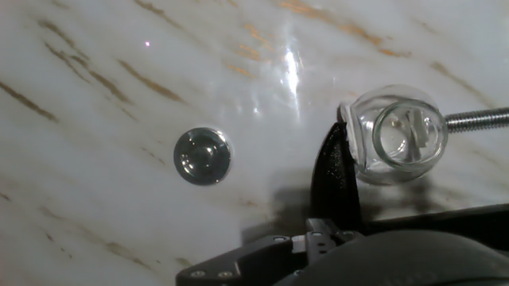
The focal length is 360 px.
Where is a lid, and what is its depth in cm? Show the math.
Pixel: (202, 156)
Opposite edges: (173, 156), (231, 156)
Span in pixels = 231 - 173 = 58 px
Actual span ≈ 5.5 cm
Depth = focal length * actual span / span in pixels = 360 * 5.5 / 58 = 34.1 cm
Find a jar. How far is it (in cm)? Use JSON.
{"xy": [402, 136], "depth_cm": 32.9}
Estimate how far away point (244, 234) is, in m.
0.343
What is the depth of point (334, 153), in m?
0.318
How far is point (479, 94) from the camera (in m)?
0.322
